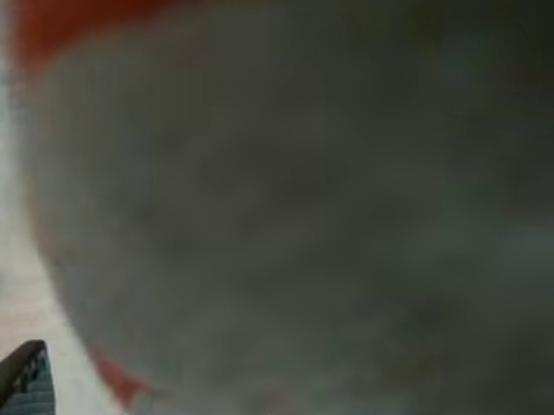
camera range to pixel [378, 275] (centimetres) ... 8.8
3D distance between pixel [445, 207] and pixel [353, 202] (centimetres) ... 1.2
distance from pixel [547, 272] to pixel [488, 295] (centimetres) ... 0.9
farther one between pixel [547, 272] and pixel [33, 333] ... pixel [33, 333]
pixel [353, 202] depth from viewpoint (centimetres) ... 8.1
